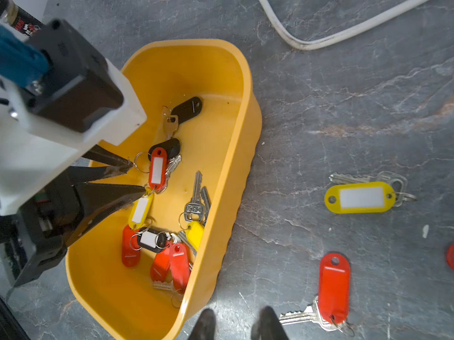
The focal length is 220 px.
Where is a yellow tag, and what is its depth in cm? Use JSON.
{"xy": [365, 197], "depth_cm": 16.7}
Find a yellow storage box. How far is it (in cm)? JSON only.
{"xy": [180, 69], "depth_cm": 22.2}
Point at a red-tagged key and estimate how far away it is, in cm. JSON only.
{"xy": [334, 283], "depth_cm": 16.8}
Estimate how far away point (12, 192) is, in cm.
11.2
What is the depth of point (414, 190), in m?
0.157
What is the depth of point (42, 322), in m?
0.333
